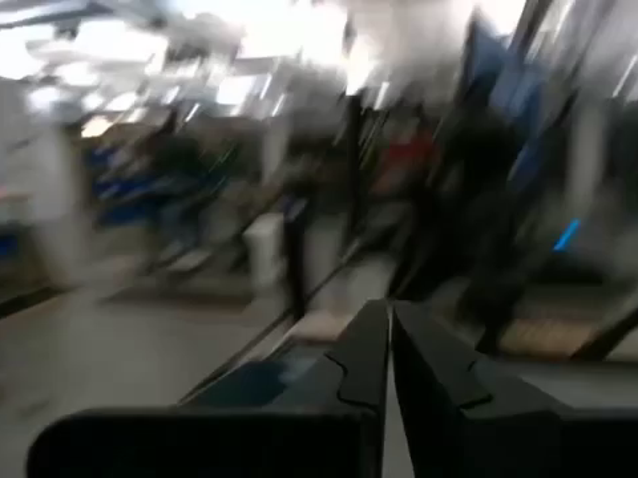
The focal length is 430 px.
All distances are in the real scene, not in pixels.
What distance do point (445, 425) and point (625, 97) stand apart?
158.42 inches

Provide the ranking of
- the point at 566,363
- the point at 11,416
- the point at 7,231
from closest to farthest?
the point at 566,363 < the point at 11,416 < the point at 7,231

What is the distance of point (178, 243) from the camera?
4407 mm

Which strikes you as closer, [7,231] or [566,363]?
[566,363]

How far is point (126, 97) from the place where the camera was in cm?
412.5

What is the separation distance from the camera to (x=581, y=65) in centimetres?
315.0

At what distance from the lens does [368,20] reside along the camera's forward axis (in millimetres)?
3865

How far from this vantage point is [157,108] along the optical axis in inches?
163.80

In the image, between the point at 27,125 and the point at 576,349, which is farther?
the point at 27,125

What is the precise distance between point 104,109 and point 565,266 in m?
4.26

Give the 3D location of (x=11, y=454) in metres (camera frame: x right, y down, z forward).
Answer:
(-1.315, 0.927, 1.922)

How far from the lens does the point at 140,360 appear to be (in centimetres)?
274.3

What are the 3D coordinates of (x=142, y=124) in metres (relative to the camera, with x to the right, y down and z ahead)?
(-1.651, -1.083, 4.179)

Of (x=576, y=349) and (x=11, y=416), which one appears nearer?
(x=576, y=349)

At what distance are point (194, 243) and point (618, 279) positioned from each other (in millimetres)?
3977

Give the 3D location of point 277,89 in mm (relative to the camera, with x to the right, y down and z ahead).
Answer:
(-389, -1413, 4114)

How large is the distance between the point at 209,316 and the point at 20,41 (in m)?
2.98

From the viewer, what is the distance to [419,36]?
12.613 ft

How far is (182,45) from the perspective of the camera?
403.6 centimetres

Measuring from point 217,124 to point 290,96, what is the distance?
748 millimetres

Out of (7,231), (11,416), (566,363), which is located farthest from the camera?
(7,231)

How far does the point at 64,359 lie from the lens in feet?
9.23

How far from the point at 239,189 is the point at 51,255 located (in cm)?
186.6
